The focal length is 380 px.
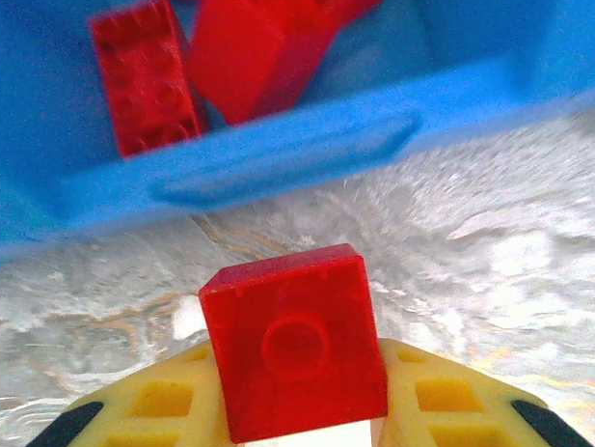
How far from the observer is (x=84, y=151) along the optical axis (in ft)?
0.409

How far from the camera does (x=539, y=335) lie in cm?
14.3

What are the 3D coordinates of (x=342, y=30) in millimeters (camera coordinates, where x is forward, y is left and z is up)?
(154, -19, 79)

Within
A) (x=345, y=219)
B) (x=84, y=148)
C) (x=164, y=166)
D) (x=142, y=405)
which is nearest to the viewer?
(x=142, y=405)

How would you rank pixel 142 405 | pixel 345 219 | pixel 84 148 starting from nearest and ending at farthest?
pixel 142 405 < pixel 84 148 < pixel 345 219

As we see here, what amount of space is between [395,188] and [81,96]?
120 mm

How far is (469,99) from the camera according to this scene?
96 millimetres

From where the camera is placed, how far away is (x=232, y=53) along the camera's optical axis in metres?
0.119

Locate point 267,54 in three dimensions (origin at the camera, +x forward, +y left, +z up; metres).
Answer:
(0.112, 0.009, 0.050)

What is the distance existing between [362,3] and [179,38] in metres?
0.071

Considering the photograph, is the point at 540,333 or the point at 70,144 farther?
the point at 540,333

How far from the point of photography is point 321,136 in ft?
0.329

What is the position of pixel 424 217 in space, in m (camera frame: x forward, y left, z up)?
(0.150, -0.050, 0.002)

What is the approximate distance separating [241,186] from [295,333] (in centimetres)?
6.2

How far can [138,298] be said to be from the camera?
0.162 metres

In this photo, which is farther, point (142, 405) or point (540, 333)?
point (540, 333)

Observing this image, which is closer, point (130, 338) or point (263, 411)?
point (263, 411)

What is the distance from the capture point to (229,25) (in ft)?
0.375

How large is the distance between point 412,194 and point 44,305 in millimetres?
166

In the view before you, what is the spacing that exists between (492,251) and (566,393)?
5.9 cm

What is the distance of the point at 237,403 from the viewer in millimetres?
63

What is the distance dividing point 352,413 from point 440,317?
3.51 inches

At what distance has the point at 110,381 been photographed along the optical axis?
0.531 ft
